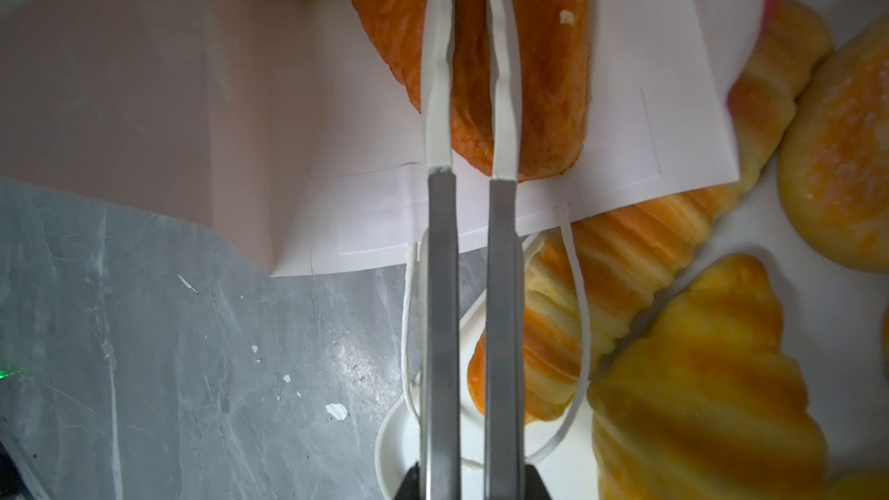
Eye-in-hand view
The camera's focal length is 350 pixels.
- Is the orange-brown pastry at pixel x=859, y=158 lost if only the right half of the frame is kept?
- no
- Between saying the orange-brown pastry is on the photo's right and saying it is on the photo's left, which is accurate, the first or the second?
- the first
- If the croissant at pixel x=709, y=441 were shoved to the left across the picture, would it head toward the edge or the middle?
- the middle
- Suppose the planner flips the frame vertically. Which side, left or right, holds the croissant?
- right
